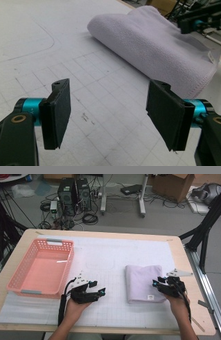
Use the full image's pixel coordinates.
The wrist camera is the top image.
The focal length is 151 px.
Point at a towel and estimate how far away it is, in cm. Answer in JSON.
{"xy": [155, 45], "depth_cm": 20.2}
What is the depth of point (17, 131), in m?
0.058
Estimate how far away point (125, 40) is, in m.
0.218
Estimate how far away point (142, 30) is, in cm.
23.2
